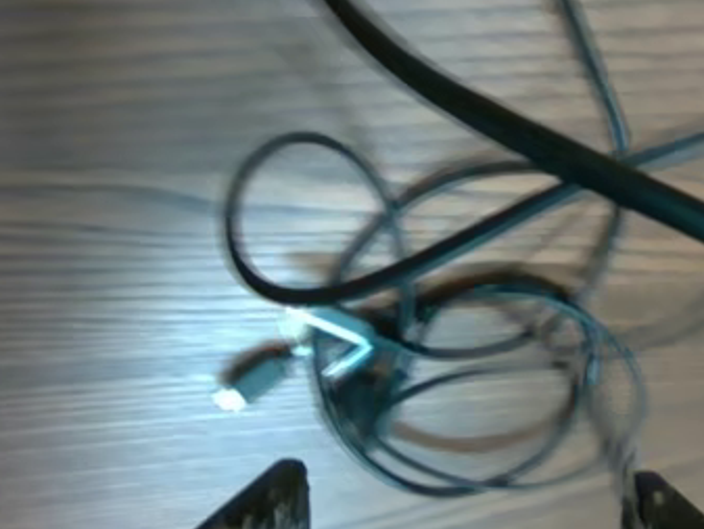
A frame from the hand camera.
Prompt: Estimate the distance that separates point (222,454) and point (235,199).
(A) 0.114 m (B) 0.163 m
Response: A

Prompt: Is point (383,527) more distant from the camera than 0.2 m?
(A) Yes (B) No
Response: A

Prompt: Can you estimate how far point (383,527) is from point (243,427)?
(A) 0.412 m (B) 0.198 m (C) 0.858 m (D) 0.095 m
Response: D

